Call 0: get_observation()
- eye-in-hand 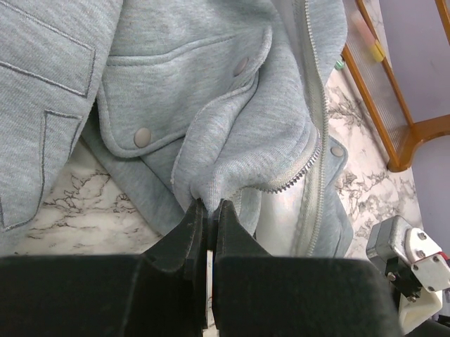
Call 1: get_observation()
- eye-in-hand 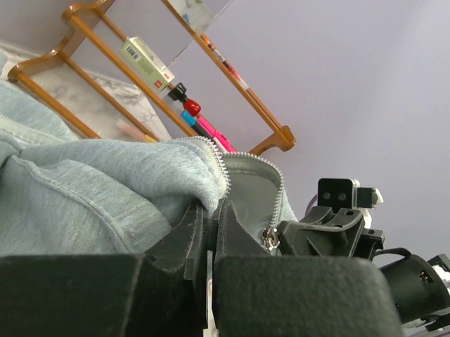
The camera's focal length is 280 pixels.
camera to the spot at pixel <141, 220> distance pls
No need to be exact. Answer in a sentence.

The spot at pixel <141, 220> sits about 131 millimeters away.

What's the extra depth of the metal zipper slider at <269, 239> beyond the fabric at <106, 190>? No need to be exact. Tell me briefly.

Around 53 millimeters, I think.

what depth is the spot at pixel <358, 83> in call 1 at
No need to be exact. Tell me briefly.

Depth: 697 millimeters.

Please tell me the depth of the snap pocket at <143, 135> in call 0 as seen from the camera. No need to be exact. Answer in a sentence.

It's about 187 millimeters away.

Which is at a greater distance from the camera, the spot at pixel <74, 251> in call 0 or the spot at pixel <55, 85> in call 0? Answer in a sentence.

The spot at pixel <74, 251> in call 0 lies farther out.

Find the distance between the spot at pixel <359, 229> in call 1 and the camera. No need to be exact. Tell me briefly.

Approximately 255 millimeters.

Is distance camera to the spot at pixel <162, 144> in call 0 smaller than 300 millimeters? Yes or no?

Yes

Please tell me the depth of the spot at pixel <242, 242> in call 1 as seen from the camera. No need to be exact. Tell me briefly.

Depth: 88 millimeters.

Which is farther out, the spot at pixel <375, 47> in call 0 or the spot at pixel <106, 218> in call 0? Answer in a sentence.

The spot at pixel <375, 47> in call 0 is the farther one.

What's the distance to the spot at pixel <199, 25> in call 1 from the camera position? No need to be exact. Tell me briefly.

Roughly 517 millimeters.

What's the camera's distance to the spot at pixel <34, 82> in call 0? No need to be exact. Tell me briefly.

Approximately 109 millimeters.

